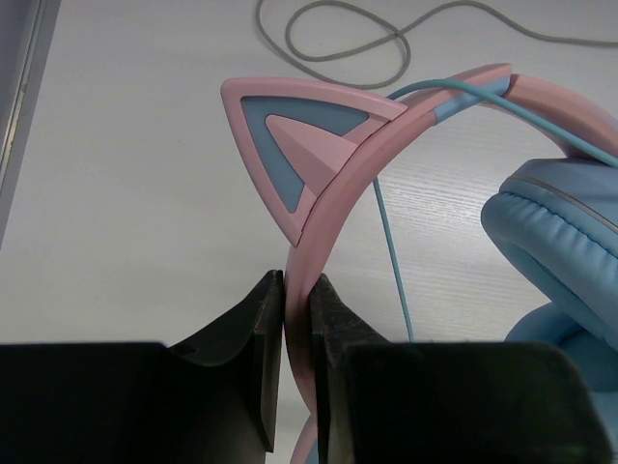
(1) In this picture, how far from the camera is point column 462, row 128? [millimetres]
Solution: About 376 millimetres
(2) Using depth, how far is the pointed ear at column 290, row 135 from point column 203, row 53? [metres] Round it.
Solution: About 0.34 metres
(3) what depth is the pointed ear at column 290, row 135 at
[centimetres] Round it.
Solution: About 11 centimetres
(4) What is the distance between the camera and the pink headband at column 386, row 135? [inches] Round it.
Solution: About 4 inches
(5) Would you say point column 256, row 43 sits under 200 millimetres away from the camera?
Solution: Nope
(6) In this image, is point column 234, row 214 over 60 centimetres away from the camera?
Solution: Nope
